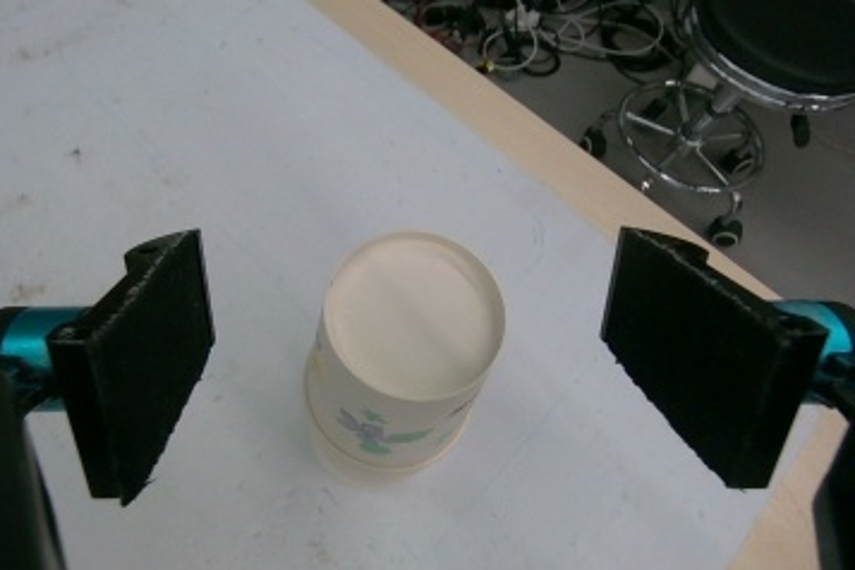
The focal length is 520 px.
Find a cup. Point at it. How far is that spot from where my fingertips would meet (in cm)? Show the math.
Where the fingertips would meet: at (406, 317), depth ≈ 11.2 cm
Cup: at (410, 329), depth ≈ 14.4 cm
Ahead = object depth − fingertip depth = 14.4 − 11.2 = 3.2 cm
Right of the fingertips ≈ 0.4 cm
Down from the fingertips ≈ 0.5 cm
Straight-line distance = √(ahead² + right² + down²) = √(3.2² + 0.4² + 0.5²) = 3.3 cm
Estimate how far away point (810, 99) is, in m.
0.784
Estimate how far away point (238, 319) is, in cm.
33.5
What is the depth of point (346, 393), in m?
0.152
